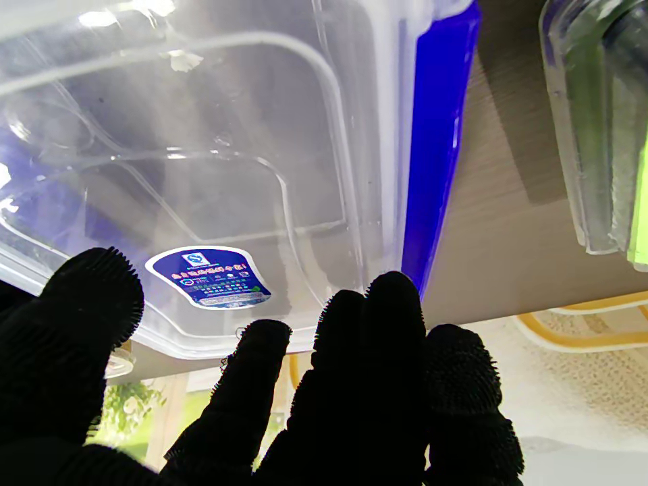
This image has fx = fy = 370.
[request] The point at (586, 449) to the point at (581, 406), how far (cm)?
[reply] Looks like 3.7 centimetres.
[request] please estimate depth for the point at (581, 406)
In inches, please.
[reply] About 14.0 inches from the camera.
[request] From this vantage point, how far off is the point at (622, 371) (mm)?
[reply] 357 millimetres or so.
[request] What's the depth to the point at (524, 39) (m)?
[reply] Looks like 0.137 metres.
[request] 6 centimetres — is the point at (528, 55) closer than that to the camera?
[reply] no
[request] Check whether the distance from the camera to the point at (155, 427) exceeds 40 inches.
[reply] no
